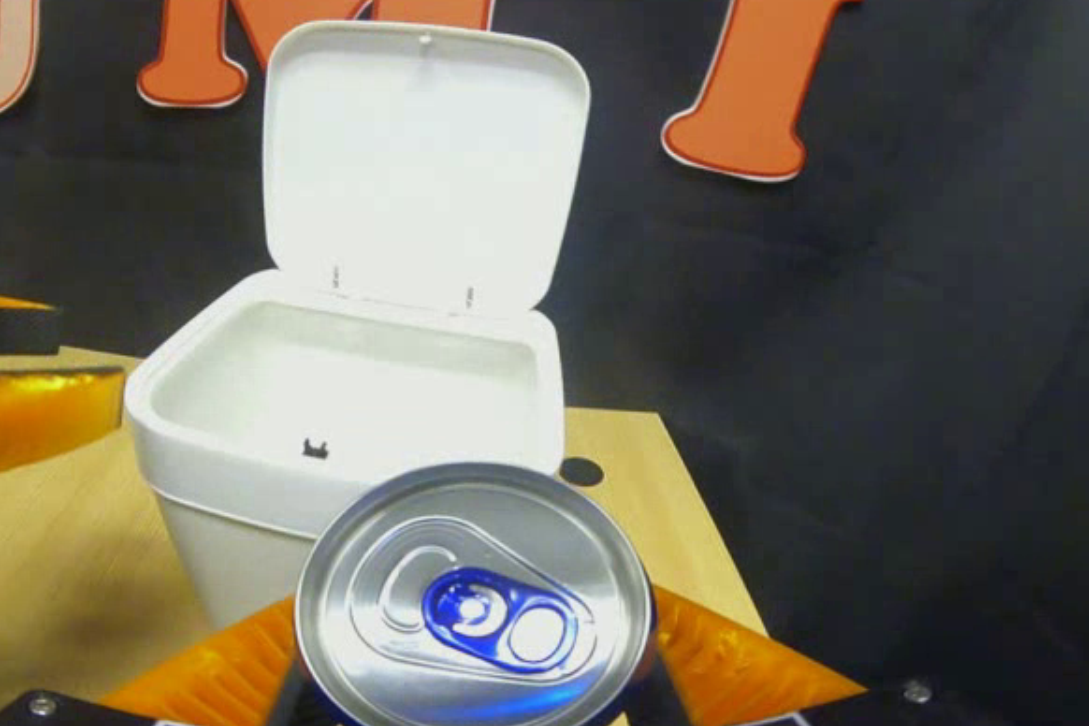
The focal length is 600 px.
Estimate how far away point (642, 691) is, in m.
0.095
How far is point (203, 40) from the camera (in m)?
0.442
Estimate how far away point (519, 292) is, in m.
0.375
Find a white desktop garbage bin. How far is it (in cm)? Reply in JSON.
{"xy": [360, 369], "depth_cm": 41.6}
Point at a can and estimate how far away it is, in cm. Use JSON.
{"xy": [476, 599], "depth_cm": 10.3}
